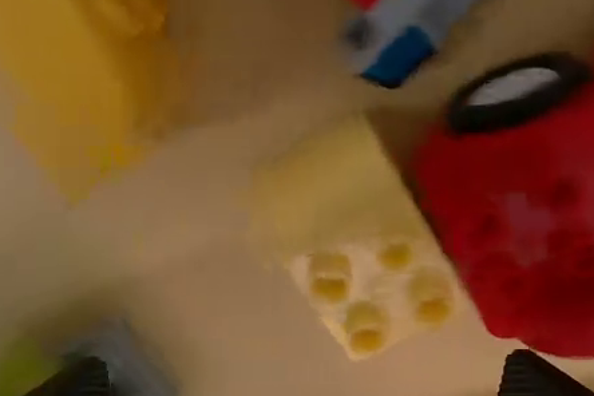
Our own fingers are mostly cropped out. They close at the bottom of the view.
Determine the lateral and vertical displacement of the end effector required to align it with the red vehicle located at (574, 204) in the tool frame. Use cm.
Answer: Move 5.2 cm to the right and 2.6 cm up.
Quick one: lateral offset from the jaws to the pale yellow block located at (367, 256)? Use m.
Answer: 0.014 m to the right, roughly.
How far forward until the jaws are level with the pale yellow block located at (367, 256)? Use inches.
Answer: Approximately 1.1 in.
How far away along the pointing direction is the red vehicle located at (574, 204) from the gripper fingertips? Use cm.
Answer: 2.0 cm more.
